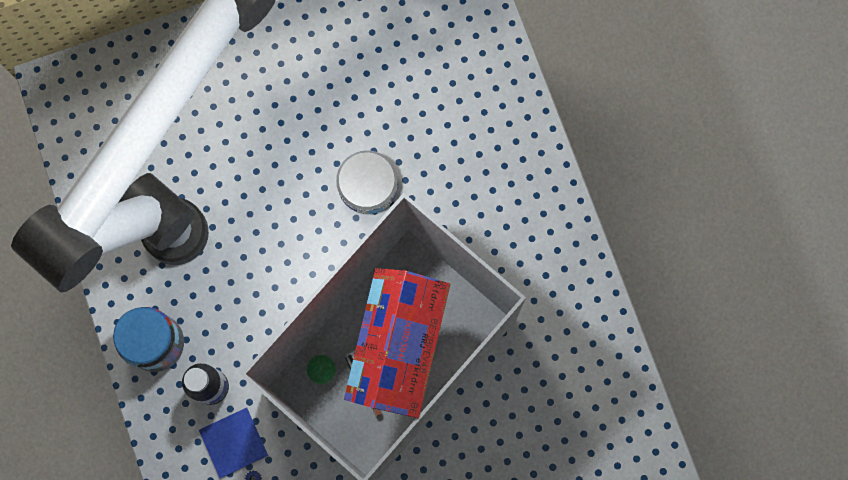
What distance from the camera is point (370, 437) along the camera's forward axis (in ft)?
6.169

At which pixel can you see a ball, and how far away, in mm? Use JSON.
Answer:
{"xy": [321, 369], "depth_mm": 1858}

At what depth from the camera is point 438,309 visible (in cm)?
167.8

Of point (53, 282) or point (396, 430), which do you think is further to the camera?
point (396, 430)

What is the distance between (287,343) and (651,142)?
108.2cm

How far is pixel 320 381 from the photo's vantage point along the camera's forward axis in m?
1.865

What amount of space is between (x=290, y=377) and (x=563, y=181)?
0.469m

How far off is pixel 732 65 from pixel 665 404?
38.24 inches

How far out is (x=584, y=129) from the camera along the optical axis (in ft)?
8.593

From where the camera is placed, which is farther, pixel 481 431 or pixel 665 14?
pixel 665 14

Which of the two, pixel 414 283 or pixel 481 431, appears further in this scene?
pixel 481 431

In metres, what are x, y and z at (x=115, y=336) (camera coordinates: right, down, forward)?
(-0.405, 0.127, 1.815)

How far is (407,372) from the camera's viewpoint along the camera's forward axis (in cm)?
165.9

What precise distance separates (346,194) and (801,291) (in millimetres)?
1046

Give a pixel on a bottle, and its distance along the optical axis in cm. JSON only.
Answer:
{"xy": [205, 384], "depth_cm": 177.7}

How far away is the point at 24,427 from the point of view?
253.0cm

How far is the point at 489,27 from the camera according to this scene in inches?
78.25

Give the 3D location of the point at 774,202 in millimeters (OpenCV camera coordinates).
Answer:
(657, -70, 2589)

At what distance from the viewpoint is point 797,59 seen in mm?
2639
